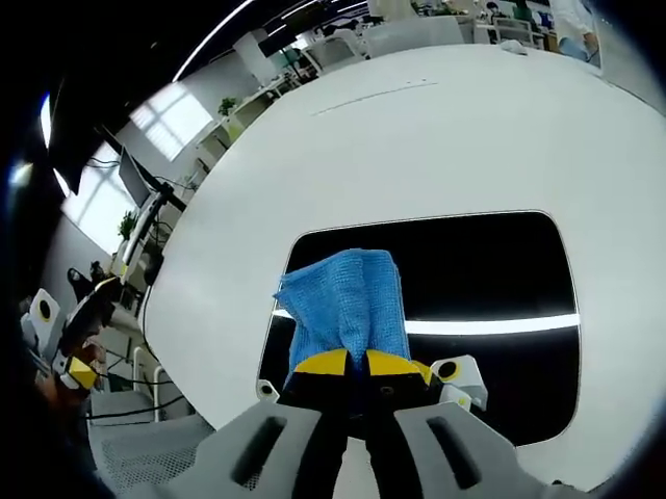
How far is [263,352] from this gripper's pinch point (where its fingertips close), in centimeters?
9.5

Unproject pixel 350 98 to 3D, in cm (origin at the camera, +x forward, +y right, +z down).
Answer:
(40.2, 0.7, -34.5)

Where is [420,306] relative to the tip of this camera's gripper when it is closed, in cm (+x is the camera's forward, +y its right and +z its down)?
(0.6, 3.6, -2.0)

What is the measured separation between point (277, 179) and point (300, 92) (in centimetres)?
70.9

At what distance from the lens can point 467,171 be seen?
0.175 m

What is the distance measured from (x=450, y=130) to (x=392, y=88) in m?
0.235

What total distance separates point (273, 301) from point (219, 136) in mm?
5007

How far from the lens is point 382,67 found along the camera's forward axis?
19.81 inches

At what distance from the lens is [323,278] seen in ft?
0.426

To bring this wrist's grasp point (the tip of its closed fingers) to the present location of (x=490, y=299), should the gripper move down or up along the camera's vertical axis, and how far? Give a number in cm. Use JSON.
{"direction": "up", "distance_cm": 2.5}

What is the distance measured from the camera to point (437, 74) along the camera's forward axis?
0.332 metres

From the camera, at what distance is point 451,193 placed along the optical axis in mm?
170

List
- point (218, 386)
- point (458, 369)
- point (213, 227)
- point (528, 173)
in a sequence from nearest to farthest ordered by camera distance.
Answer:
point (458, 369) < point (528, 173) < point (218, 386) < point (213, 227)

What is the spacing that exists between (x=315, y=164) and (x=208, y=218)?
26.8 cm

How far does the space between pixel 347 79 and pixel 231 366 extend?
77.2 centimetres

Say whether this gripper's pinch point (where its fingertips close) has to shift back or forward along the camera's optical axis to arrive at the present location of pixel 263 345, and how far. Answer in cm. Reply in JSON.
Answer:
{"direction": "forward", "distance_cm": 4.2}

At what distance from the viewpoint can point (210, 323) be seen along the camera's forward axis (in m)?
0.217

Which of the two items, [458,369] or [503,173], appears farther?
[503,173]

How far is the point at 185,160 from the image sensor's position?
3502 millimetres

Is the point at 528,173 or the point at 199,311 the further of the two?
the point at 199,311

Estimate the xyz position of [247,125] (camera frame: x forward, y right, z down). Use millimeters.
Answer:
(3011, -1718, -2186)

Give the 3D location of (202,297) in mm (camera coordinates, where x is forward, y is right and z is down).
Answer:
(251, -201, 63)

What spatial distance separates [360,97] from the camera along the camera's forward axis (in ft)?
1.255

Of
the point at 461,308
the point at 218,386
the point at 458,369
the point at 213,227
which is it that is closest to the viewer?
the point at 458,369

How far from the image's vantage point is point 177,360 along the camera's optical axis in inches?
8.45

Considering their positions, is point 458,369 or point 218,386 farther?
point 218,386

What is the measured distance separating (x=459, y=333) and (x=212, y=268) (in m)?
0.307
